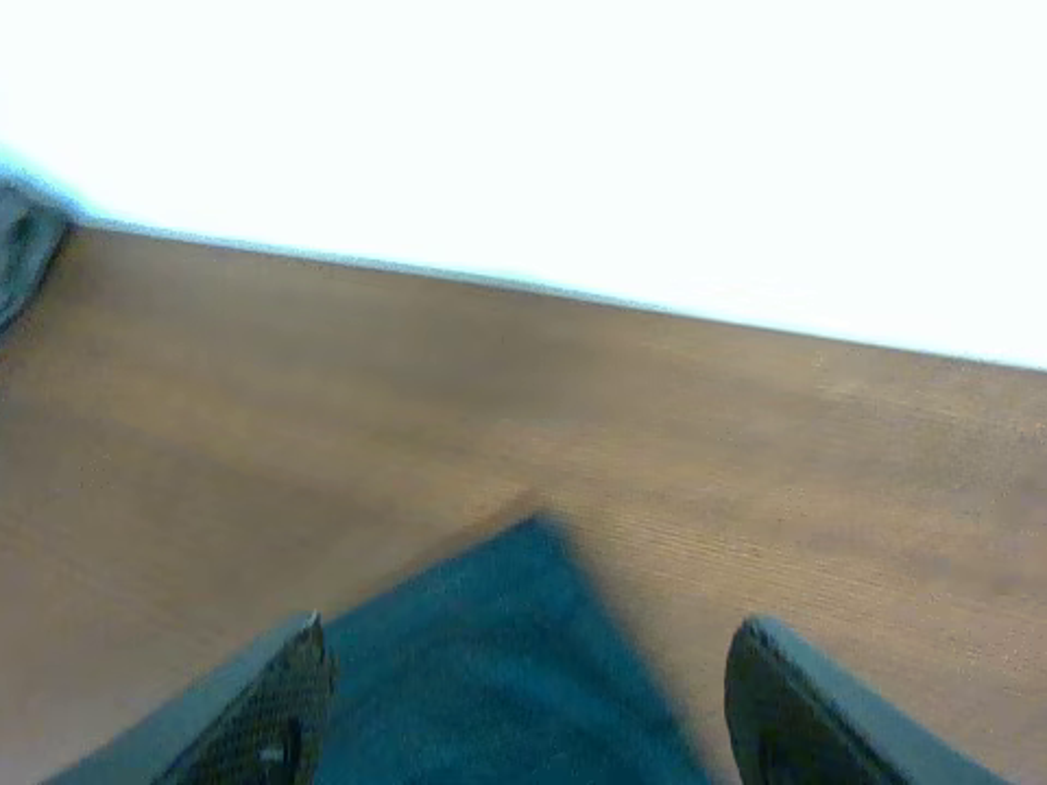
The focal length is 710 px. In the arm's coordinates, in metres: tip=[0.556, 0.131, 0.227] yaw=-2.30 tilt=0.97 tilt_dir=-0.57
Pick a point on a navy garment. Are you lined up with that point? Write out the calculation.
Navy garment: at (500, 694)
Spot straight below the gripper: (649, 747)
Error right in the picture: about -0.064 m
Error up in the picture: about 0.022 m
Picture right, in the arm's axes = (cos(yaw), sin(yaw)) = (cos(-2.30), sin(-2.30)) = (-0.666, -0.746)
Picture up, in the arm's axes = (-sin(yaw), cos(yaw)) = (0.746, -0.666)
Move = error right * picture right + error up * picture up = -0.064 * (-0.666, -0.746) + 0.022 * (0.746, -0.666) = (0.059, 0.033) m
New position = tip + move = (0.556, 0.131) + (0.059, 0.033) = (0.615, 0.164) m
Distance to move = sqrt(0.059^2 + 0.033^2) = 0.068 m
Lined up (within 0.02 m)? 0.068 >= 0.02, so no
